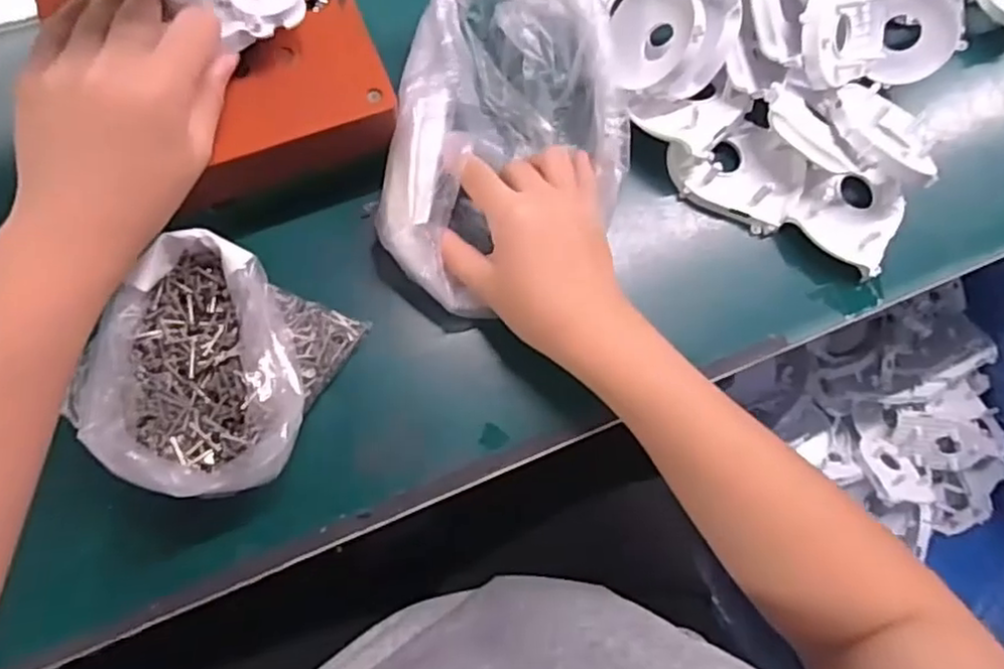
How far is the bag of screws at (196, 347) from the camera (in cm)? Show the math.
Endpoints: (256, 257), (121, 480)
Actual size ≈ 13.0 cm
Size in pixels = √((256 − 121)² + (480 − 257)²) = 261 px
Focal length ≈ 690 px
Depth = focal length × actual size ÷ size in pixels = 690 × 13.0 ÷ 261 = 34.4 cm
